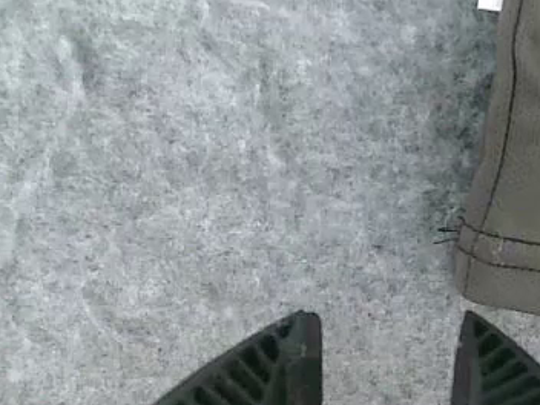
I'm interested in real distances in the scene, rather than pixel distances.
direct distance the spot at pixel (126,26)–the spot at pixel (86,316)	7.8 cm
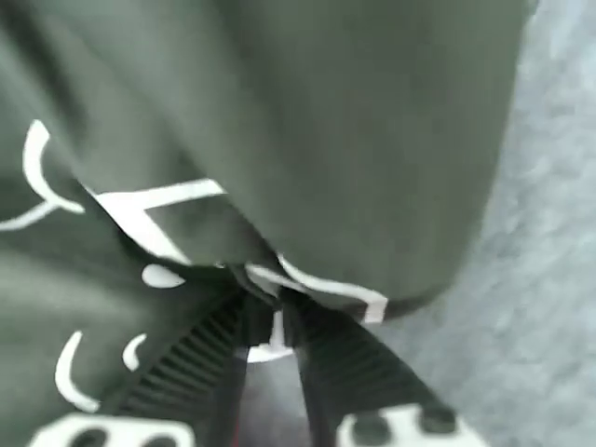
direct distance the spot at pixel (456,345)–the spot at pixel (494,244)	3.3 cm
